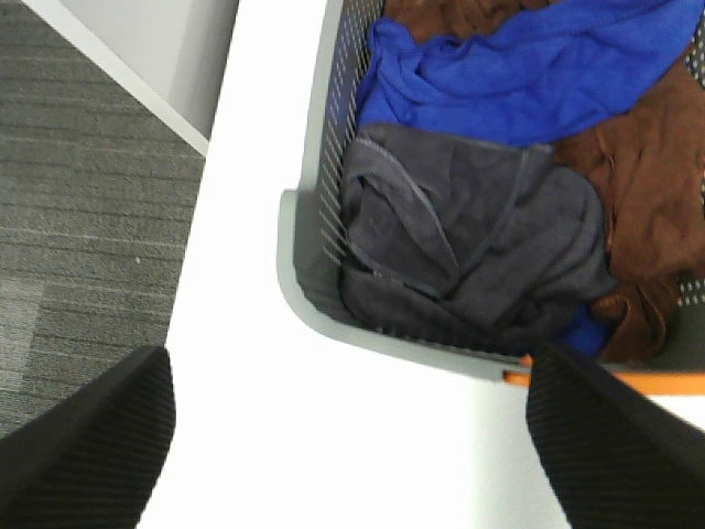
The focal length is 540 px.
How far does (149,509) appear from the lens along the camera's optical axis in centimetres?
45.4

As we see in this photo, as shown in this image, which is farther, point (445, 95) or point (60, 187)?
point (60, 187)

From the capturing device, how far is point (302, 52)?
0.528 metres

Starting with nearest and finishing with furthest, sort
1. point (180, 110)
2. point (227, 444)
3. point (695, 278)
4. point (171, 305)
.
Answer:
point (695, 278) → point (227, 444) → point (180, 110) → point (171, 305)

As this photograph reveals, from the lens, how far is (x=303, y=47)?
529 millimetres

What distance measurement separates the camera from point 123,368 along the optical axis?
103 millimetres

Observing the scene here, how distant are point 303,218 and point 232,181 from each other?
0.752 feet

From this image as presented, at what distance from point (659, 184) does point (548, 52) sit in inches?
5.35

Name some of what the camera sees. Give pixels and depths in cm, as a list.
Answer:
- crumpled dark grey cloth (474, 244): 40.4 cm
- grey basket (303, 291): 27.9 cm
- brown cloth (650, 187): 37.4 cm
- bright blue cloth (518, 77): 43.9 cm

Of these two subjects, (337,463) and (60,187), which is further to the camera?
(60,187)

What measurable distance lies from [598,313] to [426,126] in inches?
7.58

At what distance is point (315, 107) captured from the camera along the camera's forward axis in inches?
13.25

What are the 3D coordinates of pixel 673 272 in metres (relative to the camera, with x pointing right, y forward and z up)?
(0.200, 0.341, -0.020)

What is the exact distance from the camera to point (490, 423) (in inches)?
16.91

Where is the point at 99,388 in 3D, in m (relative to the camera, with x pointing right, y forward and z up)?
(-0.044, 0.095, -0.026)

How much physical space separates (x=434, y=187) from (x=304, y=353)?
178mm

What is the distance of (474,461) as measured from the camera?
1.396ft

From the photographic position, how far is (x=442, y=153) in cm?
42.3
